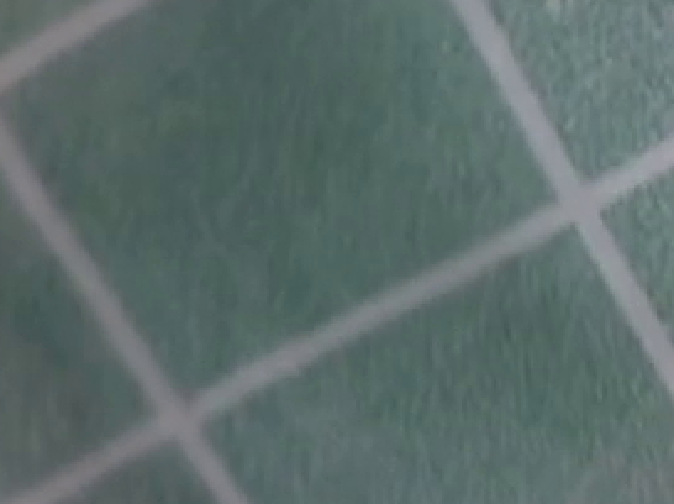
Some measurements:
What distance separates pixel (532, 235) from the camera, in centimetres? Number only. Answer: 18.4
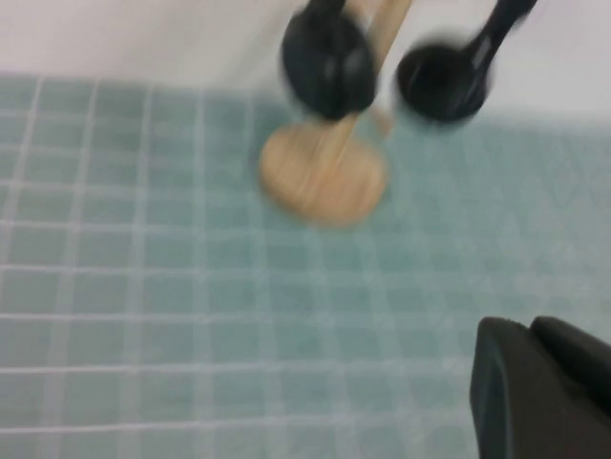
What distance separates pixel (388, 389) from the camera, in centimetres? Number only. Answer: 43.1
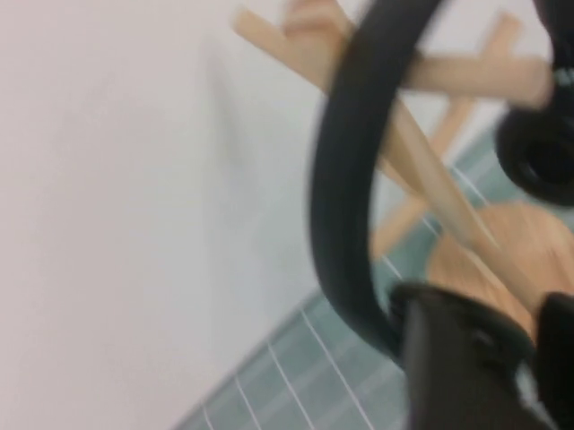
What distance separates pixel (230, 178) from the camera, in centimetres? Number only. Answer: 36.6
